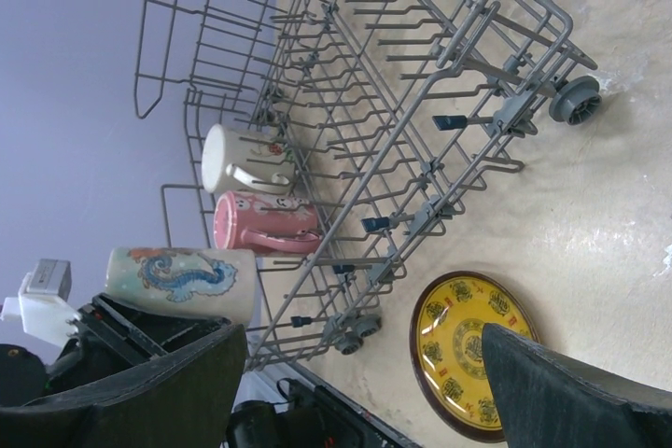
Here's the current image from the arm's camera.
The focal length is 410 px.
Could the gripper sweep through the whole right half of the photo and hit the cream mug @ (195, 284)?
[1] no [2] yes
1
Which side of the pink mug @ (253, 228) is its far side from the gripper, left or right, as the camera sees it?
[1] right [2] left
2
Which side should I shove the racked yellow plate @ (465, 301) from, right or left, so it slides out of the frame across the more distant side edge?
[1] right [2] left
1
